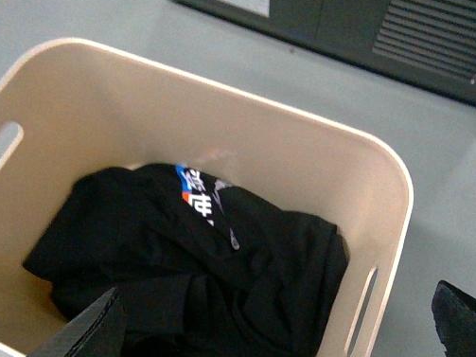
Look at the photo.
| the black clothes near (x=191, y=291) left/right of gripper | left |
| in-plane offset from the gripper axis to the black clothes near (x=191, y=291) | 0.056 m to the left and 0.199 m down |
